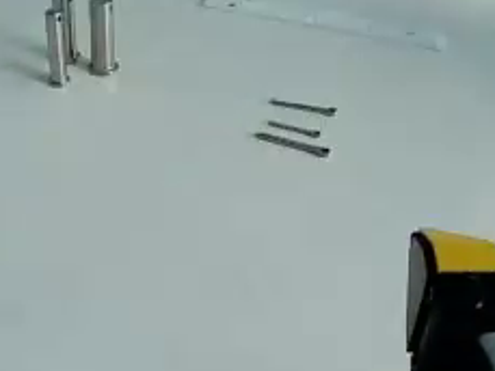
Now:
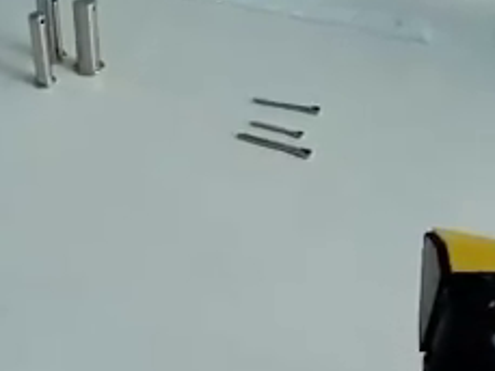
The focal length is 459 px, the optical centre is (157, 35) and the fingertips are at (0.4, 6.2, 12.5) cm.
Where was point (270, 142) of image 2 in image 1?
[288, 140]
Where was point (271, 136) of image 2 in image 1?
[288, 136]
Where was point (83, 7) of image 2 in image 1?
[99, 6]
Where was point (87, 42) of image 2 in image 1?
[102, 41]
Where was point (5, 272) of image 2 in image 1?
[19, 270]
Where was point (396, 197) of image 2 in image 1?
[405, 200]
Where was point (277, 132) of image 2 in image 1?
[294, 132]
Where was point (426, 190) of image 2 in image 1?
[436, 193]
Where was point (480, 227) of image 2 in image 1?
[472, 229]
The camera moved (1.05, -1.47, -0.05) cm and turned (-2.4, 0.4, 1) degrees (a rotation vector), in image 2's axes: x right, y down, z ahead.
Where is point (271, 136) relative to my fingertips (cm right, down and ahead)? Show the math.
In image 1: (288, 136)
Lens distortion: small
Without the rotation = (288, 136) rotated by (2.4, -0.4, -1) degrees = (285, 114)
Disparity in y = 114 - 136 = -22 px
Pixels from centre = 114 - 35 = 79 px
Depth = (focal length · move down - pixels from centre · move ahead) / disparity = (459 · (-1.47) - 79 · (-0.05)) / (-22) = (-674.73 - (-3.95)) / (-22) = -670.78 / (-22) = 30.5 cm
Right of the camera ≈ 7.9 cm
Down from the camera ≈ 7.0 cm
From the fingertips = (right, down, depth) - fingertips = (7.9, 7.0, 30.5) - (0.4, 6.2, 12.5) = (7.5, 0.8, 18.0) cm
Would closing now pinch that exact spot? no
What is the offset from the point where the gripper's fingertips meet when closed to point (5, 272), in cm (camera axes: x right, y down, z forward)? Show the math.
In image 1: (19, 270)
Lens distortion: too large to triangulate
Depth by eye ≈ 20.2 cm
Right of the camera ≈ -7.7 cm
Down from the camera ≈ 12.1 cm
From the fingertips = (right, down, depth) - fingertips = (-7.7, 12.1, 20.2) - (0.4, 6.2, 12.5) = (-8.1, 5.9, 7.7) cm
Would closing now pinch that exact spot? no
